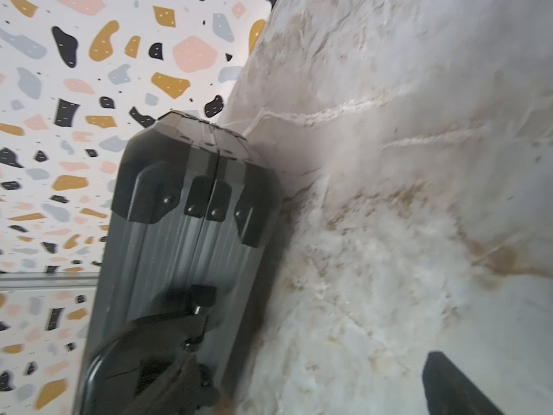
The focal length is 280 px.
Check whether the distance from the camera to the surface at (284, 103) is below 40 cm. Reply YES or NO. YES
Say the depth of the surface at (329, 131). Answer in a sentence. Looking through the camera, the surface at (329, 131) is about 24.2 cm away.
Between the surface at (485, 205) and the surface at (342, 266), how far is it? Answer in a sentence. distance from the surface at (342, 266) to the surface at (485, 205) is roughly 10.5 cm
